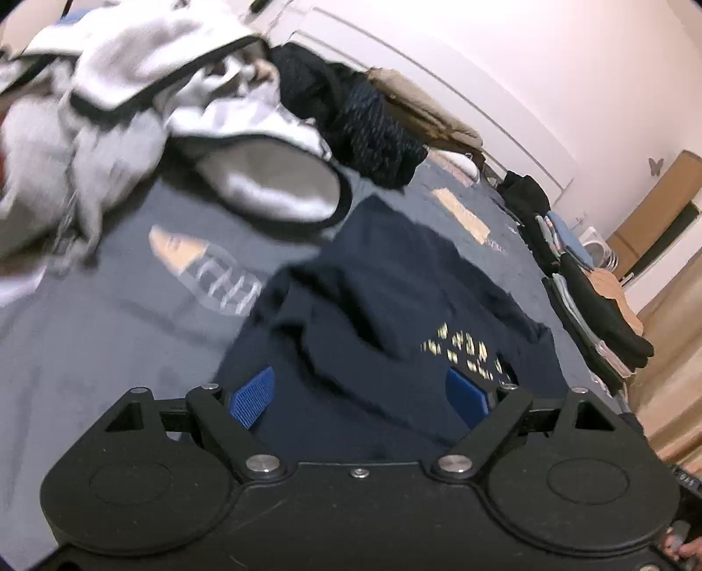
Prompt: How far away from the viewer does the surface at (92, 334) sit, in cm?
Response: It's about 14.2 centimeters away.

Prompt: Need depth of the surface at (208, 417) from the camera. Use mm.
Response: 76 millimeters from the camera.

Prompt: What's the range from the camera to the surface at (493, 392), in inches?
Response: Close to 3.9 inches.

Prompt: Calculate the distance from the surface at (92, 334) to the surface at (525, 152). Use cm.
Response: 187.0 centimeters

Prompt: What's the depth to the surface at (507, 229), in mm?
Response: 1098 millimeters or so.

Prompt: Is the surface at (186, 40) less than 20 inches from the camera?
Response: yes

